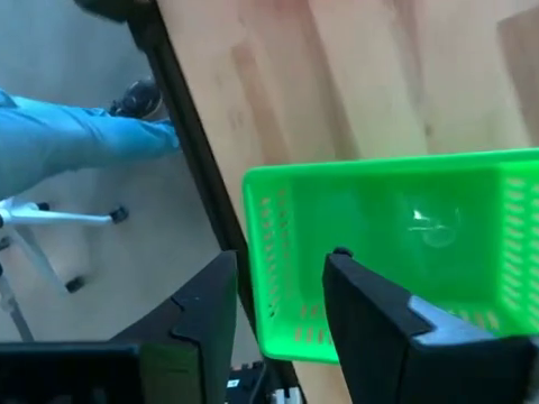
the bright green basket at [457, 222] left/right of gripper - right
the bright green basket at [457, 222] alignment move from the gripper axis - right 4.6 in, then down 1.3 in
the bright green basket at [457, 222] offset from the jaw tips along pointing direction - 4.2 in
